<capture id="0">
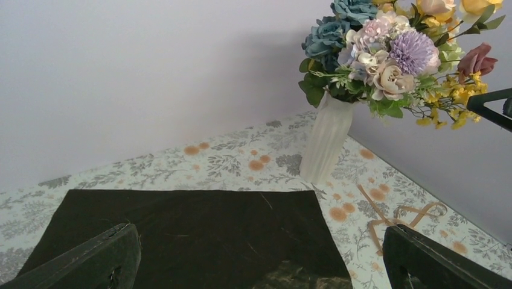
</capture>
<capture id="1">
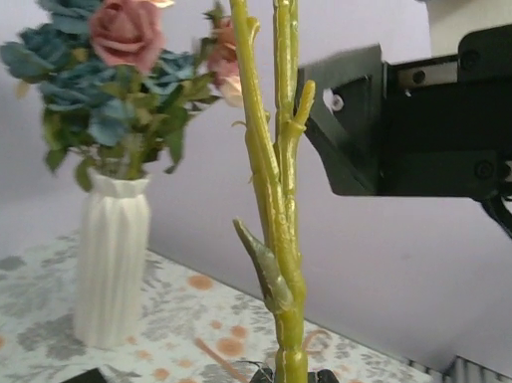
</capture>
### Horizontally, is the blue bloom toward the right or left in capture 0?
right

